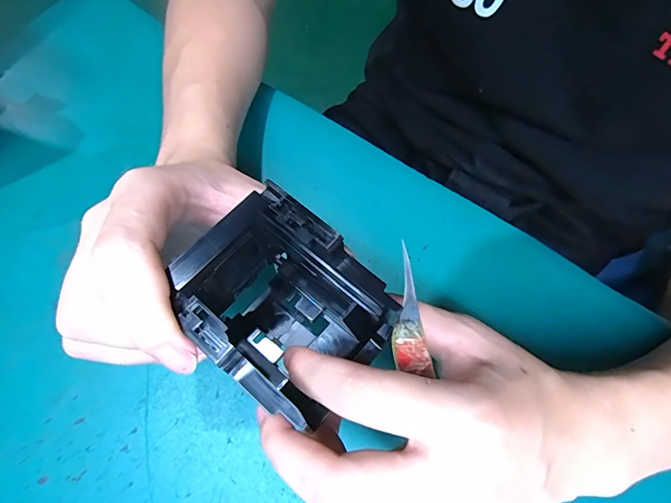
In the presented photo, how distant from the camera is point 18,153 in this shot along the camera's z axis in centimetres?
32.4

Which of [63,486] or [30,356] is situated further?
[30,356]

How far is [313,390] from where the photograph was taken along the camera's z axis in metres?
0.16

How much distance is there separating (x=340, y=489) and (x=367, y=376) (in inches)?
1.48

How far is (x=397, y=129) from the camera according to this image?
43.5 cm

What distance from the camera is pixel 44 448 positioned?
0.843ft

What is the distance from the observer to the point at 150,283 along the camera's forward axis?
0.431ft

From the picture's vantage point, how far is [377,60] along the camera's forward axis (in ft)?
1.52

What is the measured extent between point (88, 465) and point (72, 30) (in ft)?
1.19

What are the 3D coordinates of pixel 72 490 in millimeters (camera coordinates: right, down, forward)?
(-157, 142, 250)

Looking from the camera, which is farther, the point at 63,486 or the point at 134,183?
the point at 63,486

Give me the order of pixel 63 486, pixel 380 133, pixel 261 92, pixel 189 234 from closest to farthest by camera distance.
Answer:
1. pixel 189 234
2. pixel 63 486
3. pixel 261 92
4. pixel 380 133

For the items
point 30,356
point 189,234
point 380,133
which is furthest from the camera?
point 380,133

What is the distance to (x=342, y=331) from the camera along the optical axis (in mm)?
196

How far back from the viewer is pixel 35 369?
0.899ft

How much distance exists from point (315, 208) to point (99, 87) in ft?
0.72

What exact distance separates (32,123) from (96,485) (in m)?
0.28

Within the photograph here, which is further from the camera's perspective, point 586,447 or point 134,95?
point 134,95

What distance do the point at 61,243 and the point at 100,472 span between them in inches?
6.31

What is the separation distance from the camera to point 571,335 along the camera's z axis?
280 mm

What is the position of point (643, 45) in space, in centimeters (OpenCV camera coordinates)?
(17.4, -11.6, 23.6)

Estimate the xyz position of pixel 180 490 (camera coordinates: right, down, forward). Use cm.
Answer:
(-9.3, 14.4, 25.2)

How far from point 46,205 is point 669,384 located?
1.326 ft
